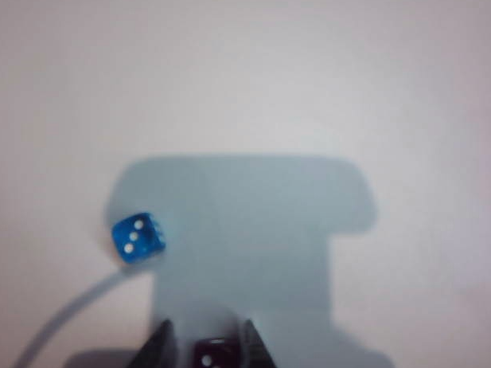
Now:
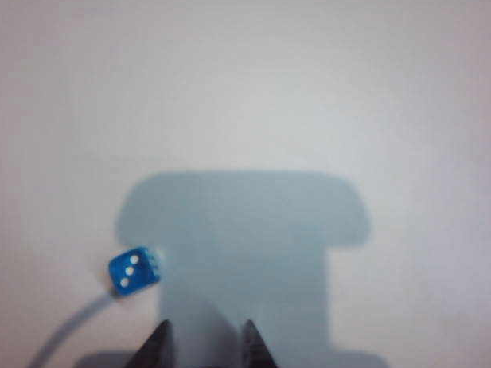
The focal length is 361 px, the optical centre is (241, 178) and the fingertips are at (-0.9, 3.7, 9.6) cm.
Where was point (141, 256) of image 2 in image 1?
[146, 221]
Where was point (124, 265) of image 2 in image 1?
[128, 230]
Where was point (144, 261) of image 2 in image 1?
[149, 227]
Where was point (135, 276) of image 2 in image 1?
[140, 242]
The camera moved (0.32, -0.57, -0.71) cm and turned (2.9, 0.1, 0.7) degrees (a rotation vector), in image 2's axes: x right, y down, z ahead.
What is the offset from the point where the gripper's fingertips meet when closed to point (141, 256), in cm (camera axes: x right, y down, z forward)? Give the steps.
Same point in image 1: (146, 221)
Lens distortion: small
Corrected for the turn = (146, 221) rotated by (-2.9, -0.1, -0.7) degrees = (145, 241)
Shift in y = 241 − 256 = -15 px
Pixels from centre = 241 − 178 = 63 px
Depth = (focal length × move down − pixels from centre × move ahead) ÷ shift = (361 × (-0.57) − 63 × (-0.71)) ÷ (-15) = (-205.77 − (-44.73)) ÷ (-15) = -161.04 ÷ (-15) = 10.7 cm
Right of the camera = (x − centre x) × depth ÷ focal length = (141 − 241) × 10.7 ÷ 361 = -3.0 cm
Down from the camera = (y − centre y) × depth ÷ focal length = (256 − 178) × 10.7 ÷ 361 = 2.3 cm
From the fingertips = (right, down, depth) − fingertips = (-3.0, 2.3, 10.7) − (-0.9, 3.7, 9.6) = (-2.1, -1.4, 1.1) cm
Would the fingertips close on that exact spot? no
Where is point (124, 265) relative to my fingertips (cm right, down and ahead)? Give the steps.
Same point in image 1: (128, 230)
Lens distortion: small
Corrected for the turn = (128, 230) rotated by (-2.9, -0.1, -0.7) degrees = (127, 250)
Shift in y = 250 − 265 = -15 px
Pixels from centre = 250 − 178 = 72 px
Depth = (focal length × move down − pixels from centre × move ahead) ÷ shift = (361 × (-0.57) − 72 × (-0.71)) ÷ (-15) = (-205.77 − (-51.12)) ÷ (-15) = -154.65 ÷ (-15) = 10.3 cm
Right of the camera = (x − centre x) × depth ÷ focal length = (124 − 241) × 10.3 ÷ 361 = -3.3 cm
Down from the camera = (y − centre y) × depth ÷ focal length = (265 − 178) × 10.3 ÷ 361 = 2.5 cm
From the fingertips = (right, down, depth) − fingertips = (-3.3, 2.5, 10.3) − (-0.9, 3.7, 9.6) = (-2.4, -1.2, 0.7) cm
Would the fingertips close on that exact spot? maybe
